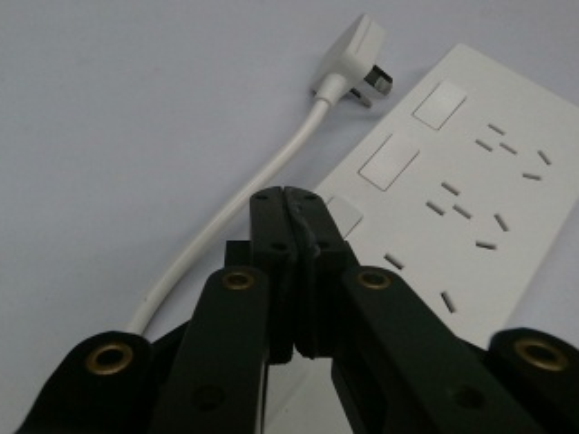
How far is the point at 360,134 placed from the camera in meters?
0.21

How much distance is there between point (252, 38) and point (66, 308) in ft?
0.59

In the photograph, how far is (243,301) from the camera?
6.7cm

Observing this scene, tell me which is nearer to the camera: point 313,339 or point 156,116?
point 313,339

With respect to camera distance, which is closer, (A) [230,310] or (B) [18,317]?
(A) [230,310]

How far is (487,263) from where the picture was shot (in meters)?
0.16

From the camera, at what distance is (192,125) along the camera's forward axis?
200 millimetres

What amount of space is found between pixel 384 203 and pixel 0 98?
0.657ft

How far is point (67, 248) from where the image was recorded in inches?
6.42

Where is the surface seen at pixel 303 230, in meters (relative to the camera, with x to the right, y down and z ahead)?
(0.003, 0.003, 0.088)

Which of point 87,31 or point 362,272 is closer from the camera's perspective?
point 362,272

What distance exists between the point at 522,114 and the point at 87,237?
0.688 feet

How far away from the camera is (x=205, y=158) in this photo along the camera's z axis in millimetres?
192

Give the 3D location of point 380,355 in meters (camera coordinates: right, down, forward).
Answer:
(0.014, 0.021, 0.061)

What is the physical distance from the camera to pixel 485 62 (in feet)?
0.69

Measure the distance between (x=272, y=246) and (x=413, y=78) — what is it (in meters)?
0.19

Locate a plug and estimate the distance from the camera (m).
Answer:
(351,47), 0.188 m

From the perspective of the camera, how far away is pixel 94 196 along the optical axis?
176 millimetres
